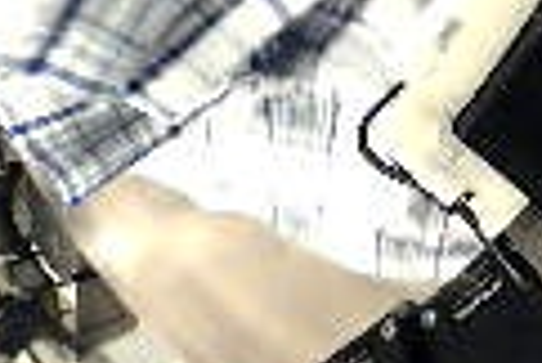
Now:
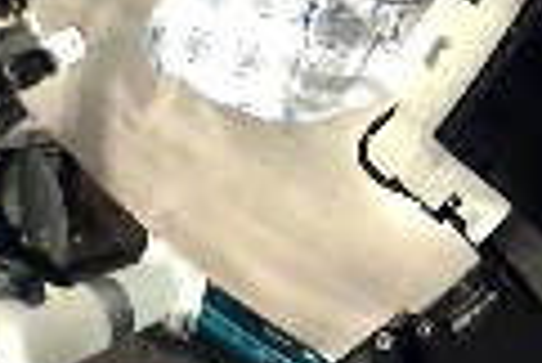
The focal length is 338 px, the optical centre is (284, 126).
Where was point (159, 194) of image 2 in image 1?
[143, 289]
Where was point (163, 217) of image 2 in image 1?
[149, 311]
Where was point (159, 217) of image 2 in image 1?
[145, 309]
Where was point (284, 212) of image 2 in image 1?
[267, 345]
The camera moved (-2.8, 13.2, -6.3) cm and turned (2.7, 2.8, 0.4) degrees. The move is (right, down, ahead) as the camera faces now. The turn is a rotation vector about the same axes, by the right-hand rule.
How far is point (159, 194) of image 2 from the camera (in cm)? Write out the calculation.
In image 1: (143, 289)
Lens distortion: too large to triangulate
Depth: about 41.9 cm
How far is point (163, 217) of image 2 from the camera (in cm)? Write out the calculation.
In image 1: (149, 311)
Lens distortion: too large to triangulate
Depth: about 41.7 cm
